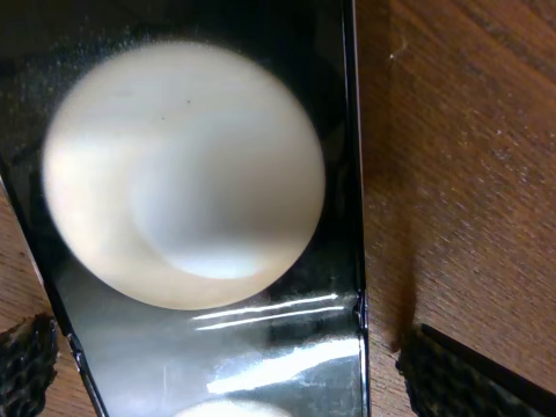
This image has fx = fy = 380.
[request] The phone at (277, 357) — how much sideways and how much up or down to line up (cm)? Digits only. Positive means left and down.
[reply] (-1.1, 0.1)
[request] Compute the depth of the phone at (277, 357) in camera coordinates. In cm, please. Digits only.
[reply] 9.2
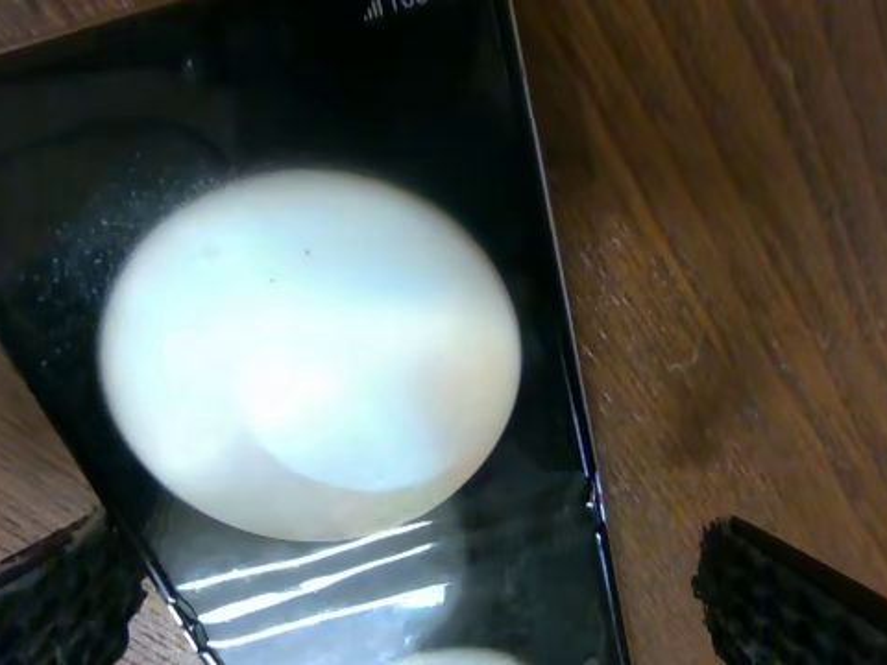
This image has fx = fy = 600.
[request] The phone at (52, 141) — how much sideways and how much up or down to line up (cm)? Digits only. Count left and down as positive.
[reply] (4.5, -6.1)
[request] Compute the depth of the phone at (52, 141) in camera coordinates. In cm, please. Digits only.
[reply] 7.2
